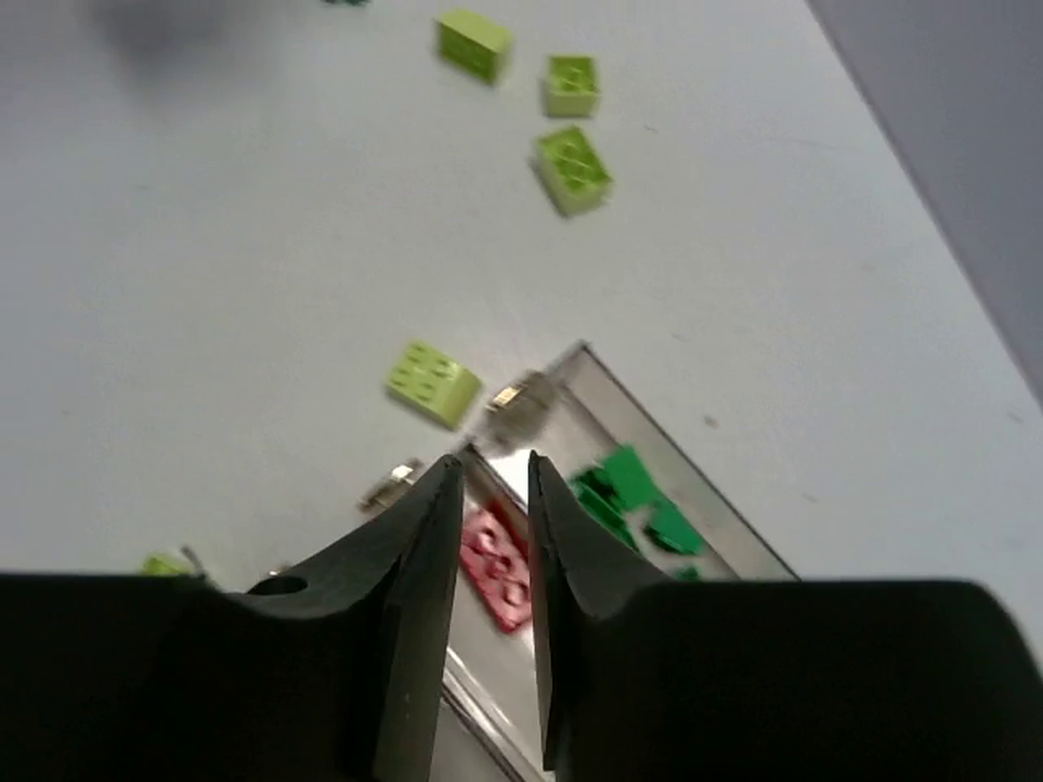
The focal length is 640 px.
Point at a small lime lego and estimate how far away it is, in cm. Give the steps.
Position in the image: (571, 88)
Endpoints: (571, 56), (571, 116)
Apparent size = 116 - 56 = 60 px
Physical size: about 3.9 cm
Depth = focal length * physical size / apparent size = 640 * 3.9 / 60 = 41.6 cm
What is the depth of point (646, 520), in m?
0.359
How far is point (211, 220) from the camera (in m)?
0.389
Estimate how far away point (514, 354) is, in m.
0.385
